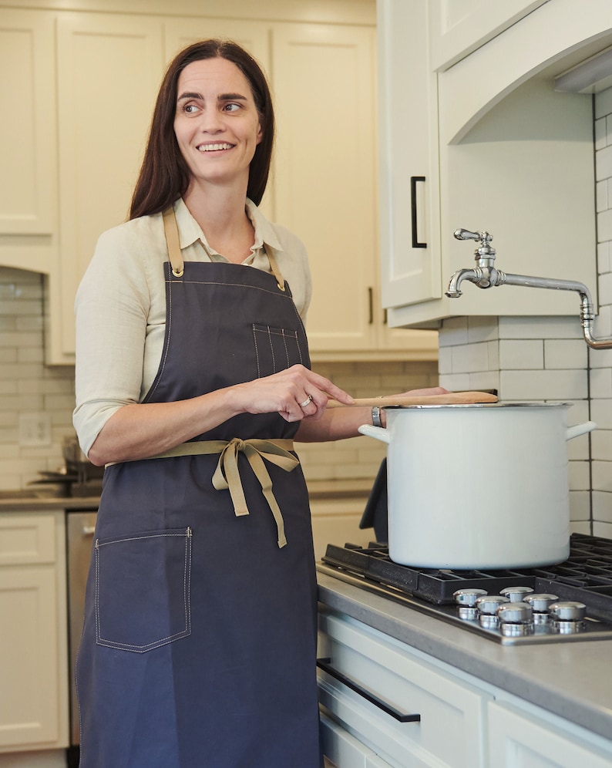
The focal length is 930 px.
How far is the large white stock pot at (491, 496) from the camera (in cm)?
131.6
